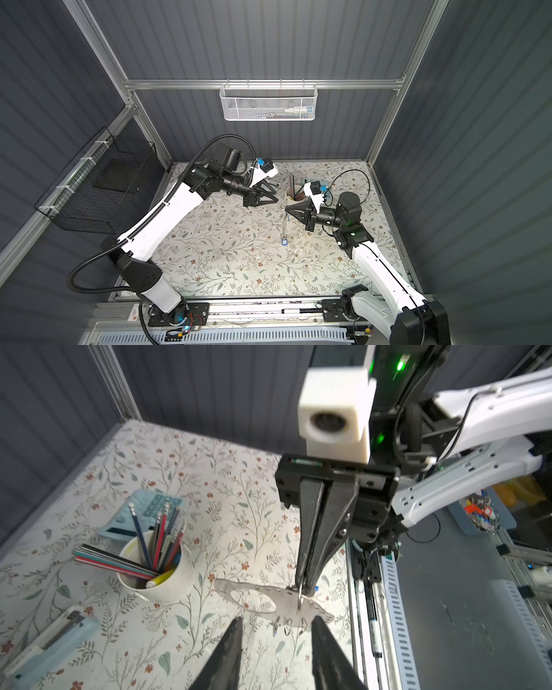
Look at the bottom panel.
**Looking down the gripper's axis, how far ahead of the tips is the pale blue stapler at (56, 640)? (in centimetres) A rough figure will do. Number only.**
14

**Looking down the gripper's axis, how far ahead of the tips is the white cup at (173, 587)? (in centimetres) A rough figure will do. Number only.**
18

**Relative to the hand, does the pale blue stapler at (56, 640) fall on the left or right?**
left

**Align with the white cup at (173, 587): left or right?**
left

